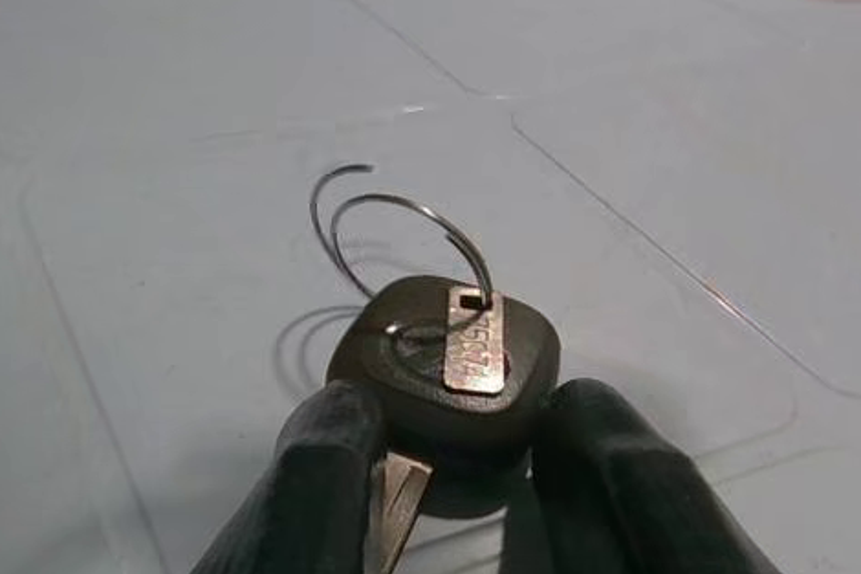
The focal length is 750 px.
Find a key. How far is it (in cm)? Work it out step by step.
Pixel: (460, 375)
Edge pixels: (350, 328), (482, 472)
Apparent size = √((482 − 350)² + (472 − 328)²) = 195 px
Real size ≈ 3.1 cm
Depth = focal length × real size / apparent size = 750 × 3.1 / 195 = 11.9 cm
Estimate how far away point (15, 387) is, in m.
0.11
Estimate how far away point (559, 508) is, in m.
0.10
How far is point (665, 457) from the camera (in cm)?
8.3
